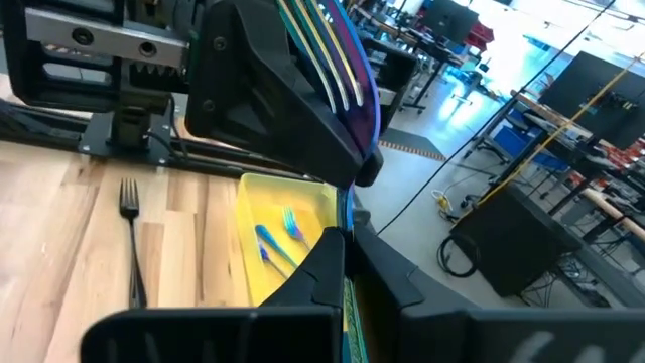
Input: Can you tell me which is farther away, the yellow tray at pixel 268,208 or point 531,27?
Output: point 531,27
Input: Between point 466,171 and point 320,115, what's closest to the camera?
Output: point 320,115
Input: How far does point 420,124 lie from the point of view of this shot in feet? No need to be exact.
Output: about 14 ft
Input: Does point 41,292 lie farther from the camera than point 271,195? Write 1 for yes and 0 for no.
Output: 0
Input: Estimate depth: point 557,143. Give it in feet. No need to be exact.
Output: about 8 ft
